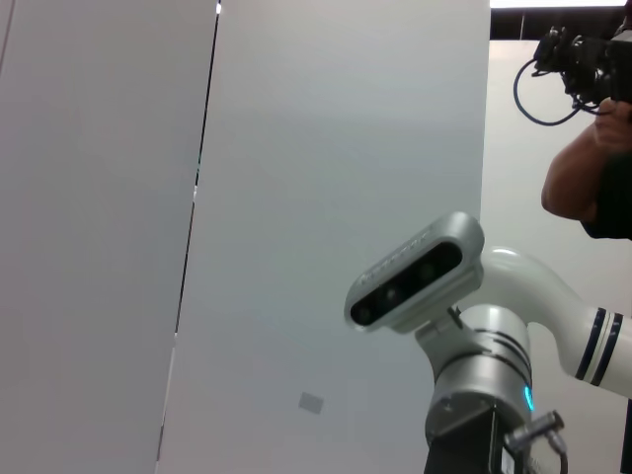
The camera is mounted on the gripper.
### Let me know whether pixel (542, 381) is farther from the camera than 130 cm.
Yes.

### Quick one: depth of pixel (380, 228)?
Roughly 82.3 cm.

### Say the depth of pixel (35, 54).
Roughly 53.4 cm.

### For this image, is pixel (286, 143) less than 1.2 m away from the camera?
Yes.

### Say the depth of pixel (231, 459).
Roughly 79.1 cm.

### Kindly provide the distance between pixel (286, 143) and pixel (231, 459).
Roughly 44.4 cm.

